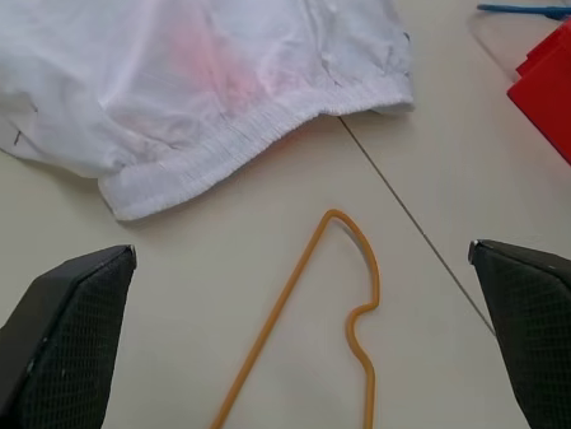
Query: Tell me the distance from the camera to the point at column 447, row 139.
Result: 15.0in
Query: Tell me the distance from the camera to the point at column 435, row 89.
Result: 15.9in
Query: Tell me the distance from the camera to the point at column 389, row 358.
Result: 10.8in
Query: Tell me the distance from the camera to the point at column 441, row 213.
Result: 13.5in
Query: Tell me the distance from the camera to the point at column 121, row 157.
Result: 9.3in
